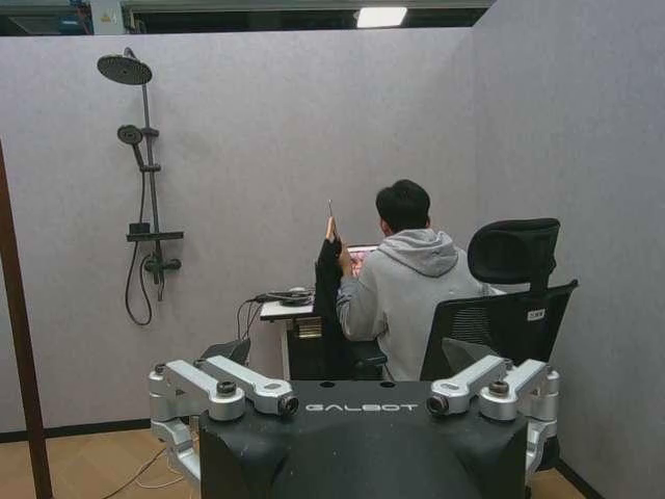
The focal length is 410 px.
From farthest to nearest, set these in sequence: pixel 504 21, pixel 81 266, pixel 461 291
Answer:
1. pixel 81 266
2. pixel 504 21
3. pixel 461 291

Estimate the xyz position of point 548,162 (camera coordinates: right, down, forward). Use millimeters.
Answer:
(932, -384, 1712)

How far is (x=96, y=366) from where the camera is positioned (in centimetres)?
229.8

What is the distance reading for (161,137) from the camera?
2219mm

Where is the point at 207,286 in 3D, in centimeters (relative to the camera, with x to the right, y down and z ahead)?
(-68.6, 18.9, 231.1)

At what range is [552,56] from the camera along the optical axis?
164.8 cm

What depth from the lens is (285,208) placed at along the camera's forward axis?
230.8 centimetres

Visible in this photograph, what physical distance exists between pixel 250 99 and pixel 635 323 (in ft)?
6.626

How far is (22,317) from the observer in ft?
4.788

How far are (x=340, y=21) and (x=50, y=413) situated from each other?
5.198 metres

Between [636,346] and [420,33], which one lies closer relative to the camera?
[636,346]

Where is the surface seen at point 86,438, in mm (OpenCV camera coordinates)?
(-1366, 1048, 2283)

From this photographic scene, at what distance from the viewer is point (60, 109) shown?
2.163m

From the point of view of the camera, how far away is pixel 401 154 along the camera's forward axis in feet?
7.656

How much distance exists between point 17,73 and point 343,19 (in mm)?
4283

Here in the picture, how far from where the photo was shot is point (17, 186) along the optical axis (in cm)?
217.4

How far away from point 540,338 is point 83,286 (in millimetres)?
2257

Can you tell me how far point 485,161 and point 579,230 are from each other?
803 mm

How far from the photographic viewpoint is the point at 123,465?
79.32 inches

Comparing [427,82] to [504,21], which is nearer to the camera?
[504,21]

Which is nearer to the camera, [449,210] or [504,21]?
[504,21]

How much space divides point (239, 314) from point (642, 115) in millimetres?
2001

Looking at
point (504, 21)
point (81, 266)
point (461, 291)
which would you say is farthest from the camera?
point (81, 266)
